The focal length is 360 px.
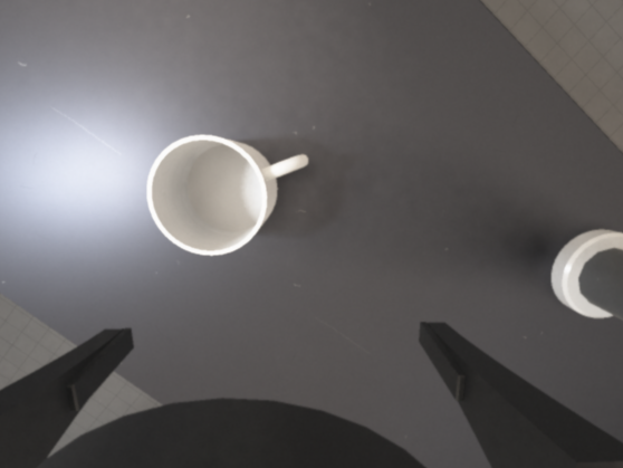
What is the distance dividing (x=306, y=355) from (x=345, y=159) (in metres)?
0.22

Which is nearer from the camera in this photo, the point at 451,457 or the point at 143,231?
the point at 143,231

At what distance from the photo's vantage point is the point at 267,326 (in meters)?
0.39

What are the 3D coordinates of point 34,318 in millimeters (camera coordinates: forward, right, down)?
(1130, -873, 268)

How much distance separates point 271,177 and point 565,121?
0.947 feet

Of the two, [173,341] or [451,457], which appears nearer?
[173,341]

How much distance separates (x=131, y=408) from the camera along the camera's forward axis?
1193mm

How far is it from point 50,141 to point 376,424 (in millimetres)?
458

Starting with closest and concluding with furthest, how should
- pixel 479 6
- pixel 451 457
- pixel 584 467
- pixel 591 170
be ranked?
pixel 584 467
pixel 479 6
pixel 591 170
pixel 451 457

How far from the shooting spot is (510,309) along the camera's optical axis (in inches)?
15.20

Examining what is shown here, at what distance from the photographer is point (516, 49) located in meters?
0.34

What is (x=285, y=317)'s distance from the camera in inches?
15.29

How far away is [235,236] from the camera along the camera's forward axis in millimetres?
340

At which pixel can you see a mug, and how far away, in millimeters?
(213, 192), 358 millimeters

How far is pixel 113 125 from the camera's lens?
13.77 inches

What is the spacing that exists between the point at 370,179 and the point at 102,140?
26.3 cm

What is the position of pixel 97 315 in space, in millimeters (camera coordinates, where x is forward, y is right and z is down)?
(388, -231, 89)

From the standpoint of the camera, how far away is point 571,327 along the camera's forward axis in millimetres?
390
